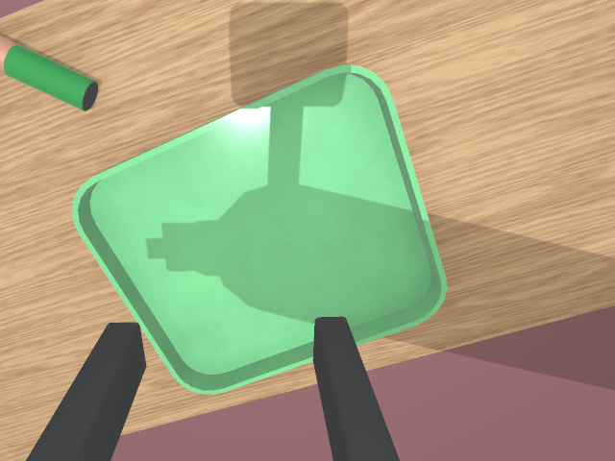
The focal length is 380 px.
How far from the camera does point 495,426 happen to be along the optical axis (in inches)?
10.48

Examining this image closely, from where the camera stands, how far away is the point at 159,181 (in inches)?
7.10

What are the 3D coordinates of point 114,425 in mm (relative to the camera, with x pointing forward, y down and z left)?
(90, 49, 48)

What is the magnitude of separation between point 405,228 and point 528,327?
0.340ft

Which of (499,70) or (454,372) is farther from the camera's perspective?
(454,372)

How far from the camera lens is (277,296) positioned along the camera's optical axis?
210 millimetres

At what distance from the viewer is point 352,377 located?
0.312ft

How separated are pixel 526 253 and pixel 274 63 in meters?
0.166

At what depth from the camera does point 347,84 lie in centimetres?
17.4

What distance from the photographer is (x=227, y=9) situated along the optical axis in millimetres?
161

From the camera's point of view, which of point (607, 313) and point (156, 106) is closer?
point (156, 106)

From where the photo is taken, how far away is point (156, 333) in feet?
0.662

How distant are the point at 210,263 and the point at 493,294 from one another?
160 mm

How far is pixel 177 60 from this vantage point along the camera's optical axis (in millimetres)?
165

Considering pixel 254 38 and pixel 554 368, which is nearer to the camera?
pixel 254 38

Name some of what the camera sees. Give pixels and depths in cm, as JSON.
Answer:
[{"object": "tray", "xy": [268, 231], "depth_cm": 19.6}, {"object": "battery", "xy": [30, 67], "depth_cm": 14.7}]

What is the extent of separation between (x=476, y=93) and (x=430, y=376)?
0.165m

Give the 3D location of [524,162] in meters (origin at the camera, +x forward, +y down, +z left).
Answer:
(0.200, -0.034, -0.106)
